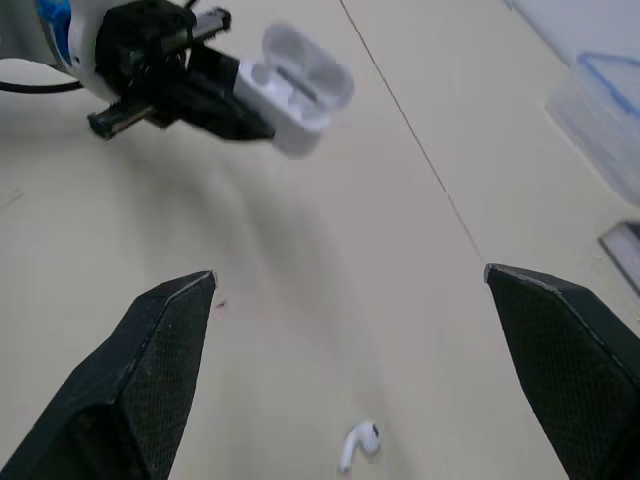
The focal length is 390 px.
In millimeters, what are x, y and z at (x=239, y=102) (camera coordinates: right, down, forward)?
(-47, -80, 219)

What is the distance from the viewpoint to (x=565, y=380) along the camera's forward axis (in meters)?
0.070

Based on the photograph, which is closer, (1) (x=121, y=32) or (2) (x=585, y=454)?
(2) (x=585, y=454)

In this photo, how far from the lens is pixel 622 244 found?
15.31 inches

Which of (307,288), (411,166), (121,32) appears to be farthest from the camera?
(411,166)

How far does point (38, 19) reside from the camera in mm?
215

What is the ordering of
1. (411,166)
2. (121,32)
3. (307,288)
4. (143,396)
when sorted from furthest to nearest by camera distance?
1. (411,166)
2. (307,288)
3. (121,32)
4. (143,396)

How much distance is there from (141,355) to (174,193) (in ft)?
0.836

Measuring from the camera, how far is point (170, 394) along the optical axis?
0.233ft

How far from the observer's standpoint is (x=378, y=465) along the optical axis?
9.18 inches

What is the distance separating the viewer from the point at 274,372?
9.69 inches

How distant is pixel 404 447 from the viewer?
0.798ft

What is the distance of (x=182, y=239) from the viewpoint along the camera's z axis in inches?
10.95

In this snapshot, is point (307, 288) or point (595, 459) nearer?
point (595, 459)

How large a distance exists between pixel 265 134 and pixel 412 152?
23.6 centimetres

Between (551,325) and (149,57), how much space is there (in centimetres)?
22.7

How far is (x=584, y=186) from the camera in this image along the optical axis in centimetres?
48.7

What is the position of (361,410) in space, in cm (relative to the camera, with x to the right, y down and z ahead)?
(2.5, 10.8, 24.9)

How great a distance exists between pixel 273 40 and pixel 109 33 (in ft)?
0.288

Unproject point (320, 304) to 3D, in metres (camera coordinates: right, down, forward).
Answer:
(-0.001, 0.045, 0.283)

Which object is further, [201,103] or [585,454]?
[201,103]

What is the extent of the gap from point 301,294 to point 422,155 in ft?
0.746
